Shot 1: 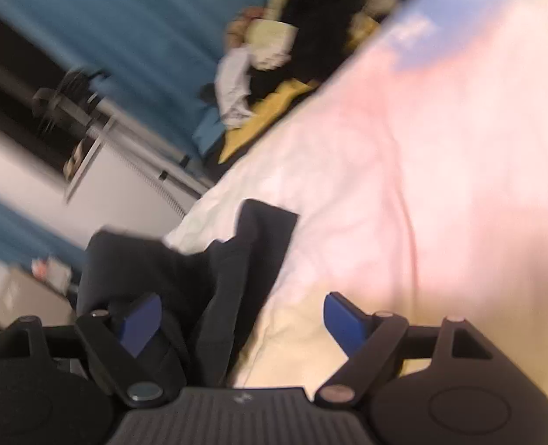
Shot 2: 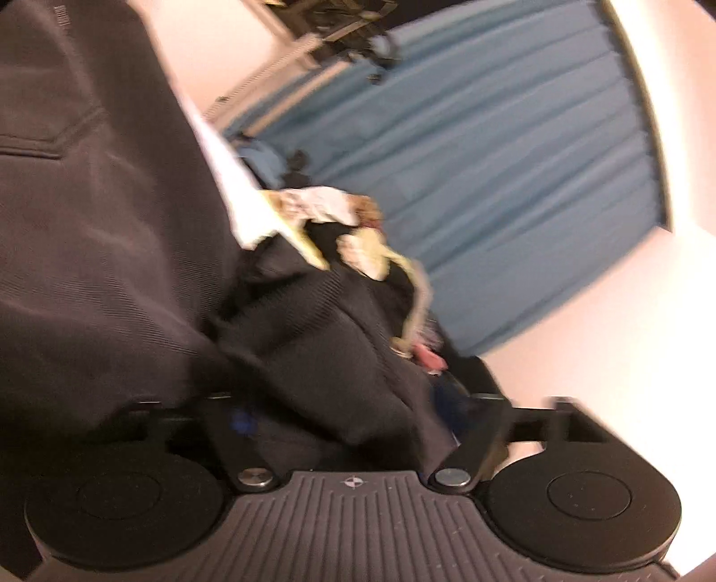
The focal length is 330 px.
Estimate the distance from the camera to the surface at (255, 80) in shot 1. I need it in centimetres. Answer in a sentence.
In camera coordinates, the surface at (255, 80) in shot 1 has a depth of 96.9 cm.
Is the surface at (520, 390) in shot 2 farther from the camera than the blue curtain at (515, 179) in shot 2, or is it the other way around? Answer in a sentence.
When the surface at (520, 390) in shot 2 and the blue curtain at (515, 179) in shot 2 are compared by camera distance, the farther is the surface at (520, 390) in shot 2.
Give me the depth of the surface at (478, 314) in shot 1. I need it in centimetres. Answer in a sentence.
The estimated depth of the surface at (478, 314) in shot 1 from the camera is 16.7 cm.
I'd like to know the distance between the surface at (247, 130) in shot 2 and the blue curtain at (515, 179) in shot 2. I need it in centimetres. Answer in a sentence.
The 3D distance between the surface at (247, 130) in shot 2 and the blue curtain at (515, 179) in shot 2 comes to 120.1 cm.
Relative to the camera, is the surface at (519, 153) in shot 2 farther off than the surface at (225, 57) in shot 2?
yep
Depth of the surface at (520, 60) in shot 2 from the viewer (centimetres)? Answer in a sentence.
The surface at (520, 60) in shot 2 lies at roughly 107.8 cm from the camera.
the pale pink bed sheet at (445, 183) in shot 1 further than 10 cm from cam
yep
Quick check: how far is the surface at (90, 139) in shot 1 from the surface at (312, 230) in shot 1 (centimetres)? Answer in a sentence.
Between the surface at (90, 139) in shot 1 and the surface at (312, 230) in shot 1, the distance is 159.3 cm.
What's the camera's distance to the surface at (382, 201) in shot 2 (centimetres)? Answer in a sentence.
The distance from the camera to the surface at (382, 201) in shot 2 comes out to 143.4 cm.
